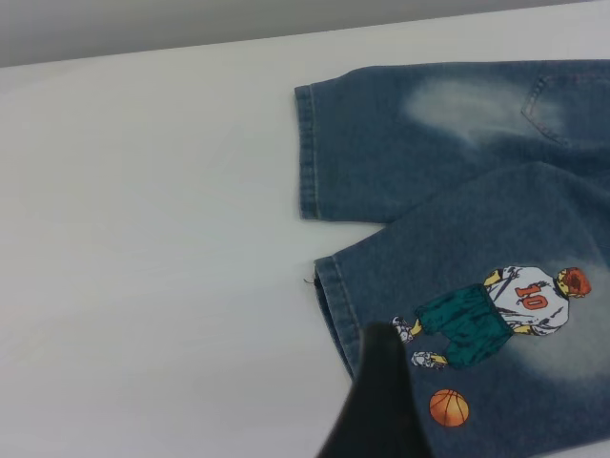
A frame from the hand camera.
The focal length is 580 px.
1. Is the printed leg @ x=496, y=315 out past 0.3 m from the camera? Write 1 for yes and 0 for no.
1
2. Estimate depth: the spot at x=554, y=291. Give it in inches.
18.9 in.
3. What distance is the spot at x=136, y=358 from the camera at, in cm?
47.6 cm.
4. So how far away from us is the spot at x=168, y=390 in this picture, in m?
0.460 m.
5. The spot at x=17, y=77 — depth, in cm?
69.3 cm.
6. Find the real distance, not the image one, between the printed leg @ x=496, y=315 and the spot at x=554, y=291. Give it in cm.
5.4 cm.
